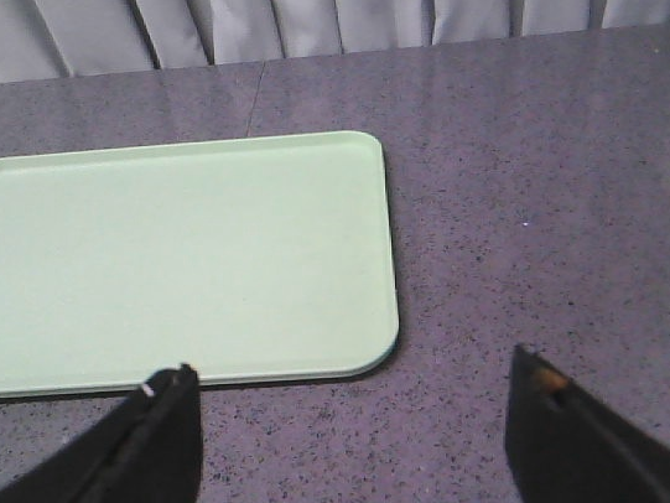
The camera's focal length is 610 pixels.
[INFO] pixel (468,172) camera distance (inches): 19.5
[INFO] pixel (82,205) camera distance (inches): 19.9
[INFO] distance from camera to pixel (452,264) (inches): 16.4
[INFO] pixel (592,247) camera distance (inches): 16.3
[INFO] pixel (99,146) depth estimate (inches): 23.3
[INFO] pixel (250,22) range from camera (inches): 27.1
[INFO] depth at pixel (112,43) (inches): 27.8
